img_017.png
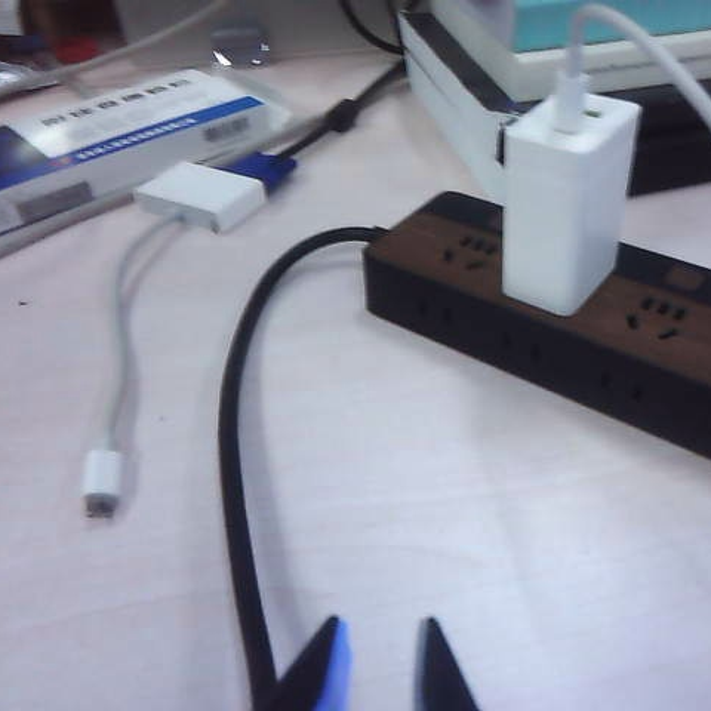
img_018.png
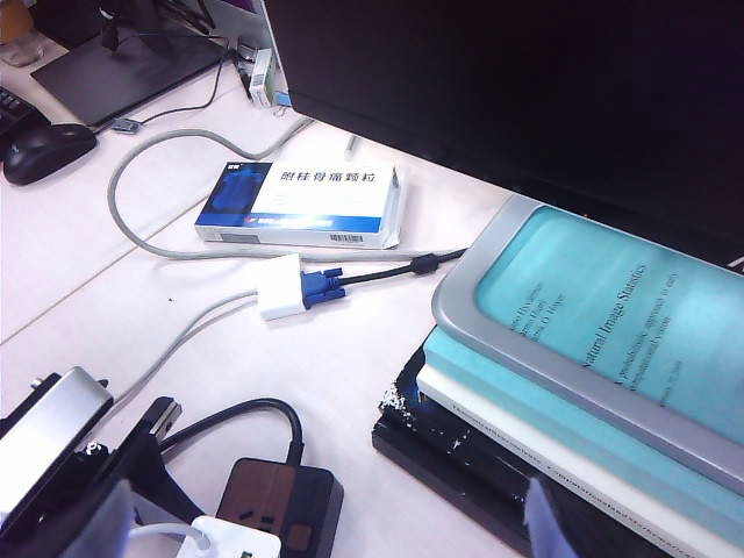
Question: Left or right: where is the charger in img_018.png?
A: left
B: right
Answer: A: left

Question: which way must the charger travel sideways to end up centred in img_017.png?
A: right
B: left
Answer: B: left

